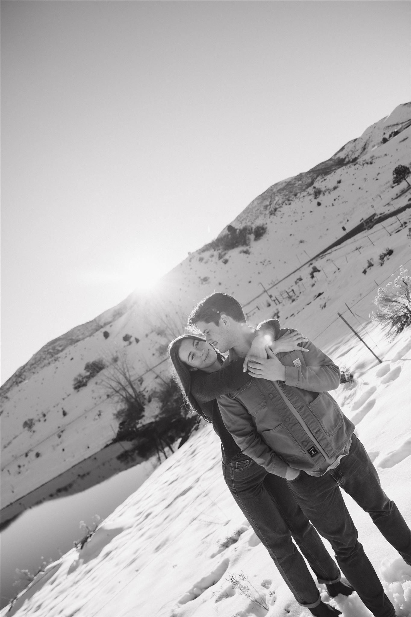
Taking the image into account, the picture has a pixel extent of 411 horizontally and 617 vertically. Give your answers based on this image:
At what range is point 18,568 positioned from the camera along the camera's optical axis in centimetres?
991

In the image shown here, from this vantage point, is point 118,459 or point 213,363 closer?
point 213,363

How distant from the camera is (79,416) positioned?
2789cm

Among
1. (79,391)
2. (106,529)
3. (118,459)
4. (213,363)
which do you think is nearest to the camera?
(213,363)

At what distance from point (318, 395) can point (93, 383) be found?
114ft

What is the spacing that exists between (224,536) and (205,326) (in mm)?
3267

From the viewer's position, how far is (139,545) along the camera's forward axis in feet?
17.1

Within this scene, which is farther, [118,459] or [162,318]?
[162,318]

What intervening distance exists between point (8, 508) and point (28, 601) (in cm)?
1879

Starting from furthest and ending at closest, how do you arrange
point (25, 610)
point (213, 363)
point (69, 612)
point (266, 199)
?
point (266, 199) > point (25, 610) > point (69, 612) > point (213, 363)

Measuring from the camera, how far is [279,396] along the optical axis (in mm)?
1808

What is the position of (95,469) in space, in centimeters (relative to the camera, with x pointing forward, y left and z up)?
(1778, 630, -925)

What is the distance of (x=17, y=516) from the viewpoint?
17.7 m

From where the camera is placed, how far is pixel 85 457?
68.2 feet

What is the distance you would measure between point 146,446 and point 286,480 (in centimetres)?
1665

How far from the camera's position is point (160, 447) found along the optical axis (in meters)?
15.6

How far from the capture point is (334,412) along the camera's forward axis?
1884 millimetres

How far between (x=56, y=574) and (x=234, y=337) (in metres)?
8.15

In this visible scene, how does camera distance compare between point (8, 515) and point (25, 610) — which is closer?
point (25, 610)

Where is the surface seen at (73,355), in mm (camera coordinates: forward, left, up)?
(42250, 18015, -6478)

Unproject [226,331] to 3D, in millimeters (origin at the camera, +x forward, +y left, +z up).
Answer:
(1781, -123, -131)

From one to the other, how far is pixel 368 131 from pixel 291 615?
67.3 metres

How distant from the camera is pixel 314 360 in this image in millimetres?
1782
